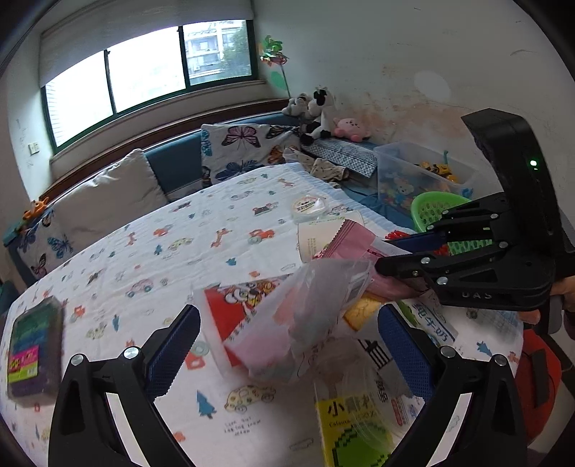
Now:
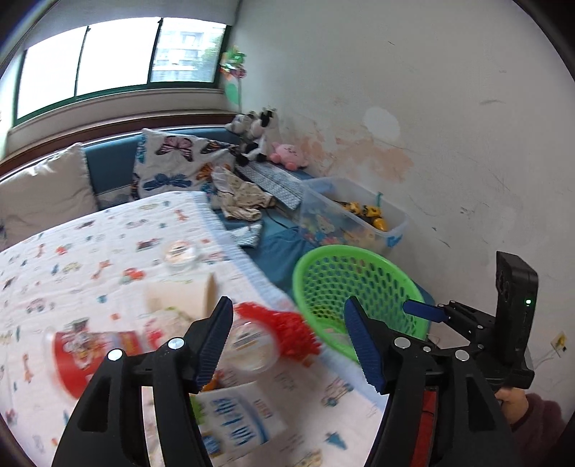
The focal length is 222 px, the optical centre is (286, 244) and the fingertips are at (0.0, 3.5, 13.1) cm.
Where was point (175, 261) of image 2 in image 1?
[306, 213]
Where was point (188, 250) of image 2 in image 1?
[315, 203]
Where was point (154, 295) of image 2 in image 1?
[308, 235]
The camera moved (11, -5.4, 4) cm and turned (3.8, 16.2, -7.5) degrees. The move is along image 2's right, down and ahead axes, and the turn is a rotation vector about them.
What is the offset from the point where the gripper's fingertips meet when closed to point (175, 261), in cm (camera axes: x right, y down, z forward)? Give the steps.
Match in image 1: (306, 213)
Lens distortion: too large to triangulate
Depth by eye ~ 31.8 cm
Right of the camera ~ -17.6 cm
Down from the camera ~ 2.7 cm
Offset = (right, down, depth) - fingertips = (-17.6, 2.7, 31.8) - (0.0, 3.5, 13.1) = (-17.6, -0.8, 18.7) cm
Between the fingers? no
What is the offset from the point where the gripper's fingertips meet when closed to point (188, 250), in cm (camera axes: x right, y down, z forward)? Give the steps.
Match in image 1: (315, 203)
Lens distortion: too large to triangulate
Depth by eye ~ 33.5 cm
Right of the camera ~ -15.9 cm
Down from the camera ~ 0.9 cm
Offset = (right, down, depth) - fingertips = (-15.9, 0.9, 33.5) - (0.0, 3.5, 13.1) = (-15.9, -2.6, 20.4) cm
Between the fingers? no
